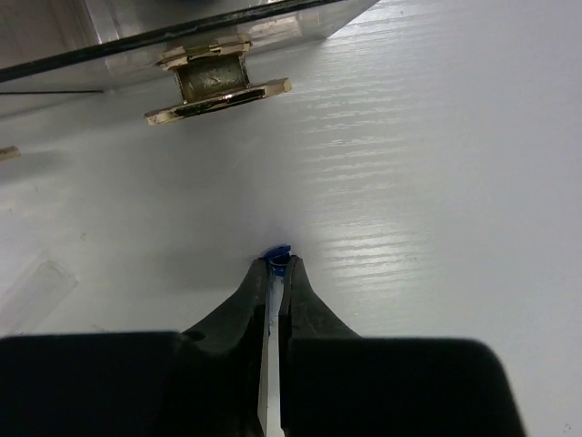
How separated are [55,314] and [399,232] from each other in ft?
0.504

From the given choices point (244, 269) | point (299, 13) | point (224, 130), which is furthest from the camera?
point (244, 269)

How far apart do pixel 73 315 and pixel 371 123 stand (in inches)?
5.89

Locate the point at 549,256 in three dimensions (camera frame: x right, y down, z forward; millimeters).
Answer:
(122, 17, 169)

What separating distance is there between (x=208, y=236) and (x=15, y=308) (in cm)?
8.9

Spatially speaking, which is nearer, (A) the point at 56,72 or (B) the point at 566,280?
(A) the point at 56,72

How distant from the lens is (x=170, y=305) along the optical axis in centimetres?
15.8

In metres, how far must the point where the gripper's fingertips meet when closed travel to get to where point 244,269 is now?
0.017

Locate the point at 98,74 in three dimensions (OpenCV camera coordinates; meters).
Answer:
(-0.045, -0.034, 0.083)

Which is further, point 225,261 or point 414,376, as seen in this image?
point 225,261

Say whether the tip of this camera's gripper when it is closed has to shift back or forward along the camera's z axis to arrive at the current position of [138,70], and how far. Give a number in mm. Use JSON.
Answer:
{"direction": "back", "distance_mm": 56}

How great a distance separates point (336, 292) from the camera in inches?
6.45

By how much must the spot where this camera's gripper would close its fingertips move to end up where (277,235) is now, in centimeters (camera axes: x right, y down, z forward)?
(-0.1, -1.3, 0.2)

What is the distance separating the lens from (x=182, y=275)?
0.503ft

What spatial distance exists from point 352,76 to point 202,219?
8.0 cm

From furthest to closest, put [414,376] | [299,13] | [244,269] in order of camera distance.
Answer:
[244,269], [299,13], [414,376]

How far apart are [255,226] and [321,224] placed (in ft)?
0.090

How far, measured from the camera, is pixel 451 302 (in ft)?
0.566

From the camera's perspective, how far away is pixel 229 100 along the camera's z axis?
88mm

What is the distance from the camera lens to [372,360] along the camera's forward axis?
0.032m

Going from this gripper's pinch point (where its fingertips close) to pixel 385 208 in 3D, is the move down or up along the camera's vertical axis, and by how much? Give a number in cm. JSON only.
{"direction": "up", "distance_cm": 2.5}

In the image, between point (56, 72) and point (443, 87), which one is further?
point (443, 87)

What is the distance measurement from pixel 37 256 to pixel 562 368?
0.265 m

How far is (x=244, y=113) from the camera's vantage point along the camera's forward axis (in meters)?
0.133

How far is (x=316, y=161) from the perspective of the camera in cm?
14.2

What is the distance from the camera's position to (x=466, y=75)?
137mm

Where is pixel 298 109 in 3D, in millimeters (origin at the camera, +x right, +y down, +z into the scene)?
(2, -42, 135)
